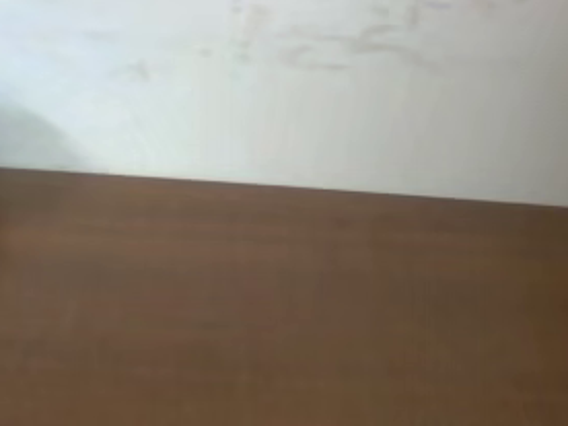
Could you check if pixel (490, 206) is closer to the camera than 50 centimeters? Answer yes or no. No
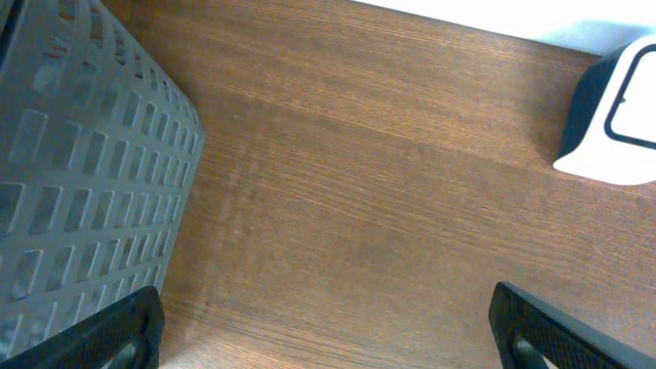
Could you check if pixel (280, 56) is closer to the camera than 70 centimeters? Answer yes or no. Yes
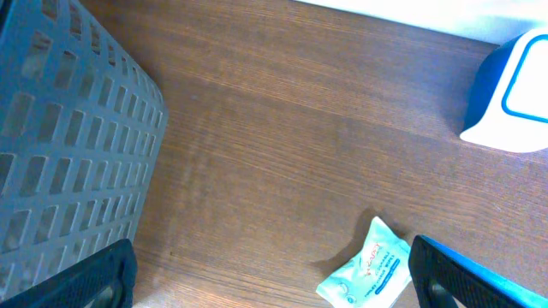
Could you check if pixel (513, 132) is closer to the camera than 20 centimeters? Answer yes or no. No
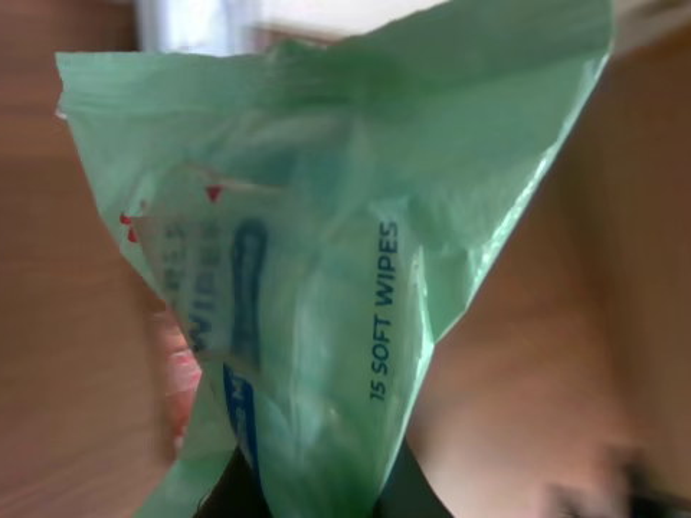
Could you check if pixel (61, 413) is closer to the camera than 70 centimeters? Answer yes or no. Yes
